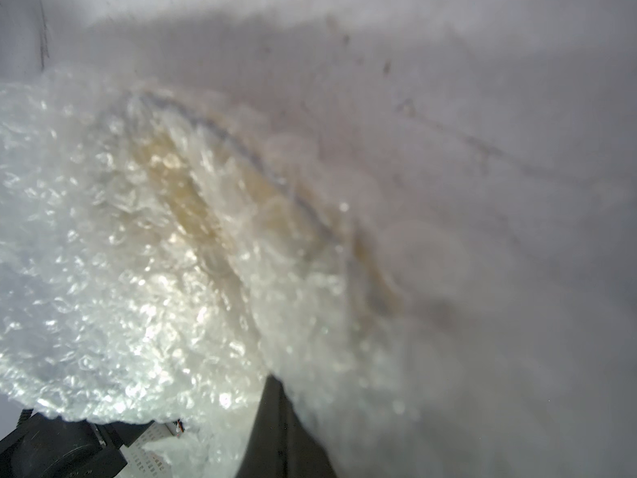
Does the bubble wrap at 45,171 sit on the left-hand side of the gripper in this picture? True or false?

true

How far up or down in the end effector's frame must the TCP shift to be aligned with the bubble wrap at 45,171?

up: 67 millimetres

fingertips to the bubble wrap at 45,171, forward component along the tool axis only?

19 millimetres

